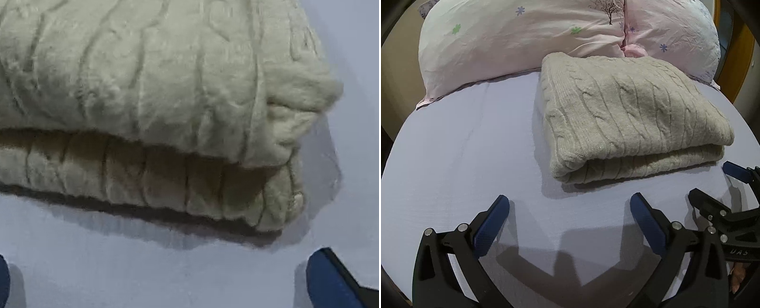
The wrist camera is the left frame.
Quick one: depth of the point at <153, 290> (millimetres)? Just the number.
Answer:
107
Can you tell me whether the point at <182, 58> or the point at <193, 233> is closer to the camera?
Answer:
point at <182, 58>
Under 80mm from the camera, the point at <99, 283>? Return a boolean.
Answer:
False
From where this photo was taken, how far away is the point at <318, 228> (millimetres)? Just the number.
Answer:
122
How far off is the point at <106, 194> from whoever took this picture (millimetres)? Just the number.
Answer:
108
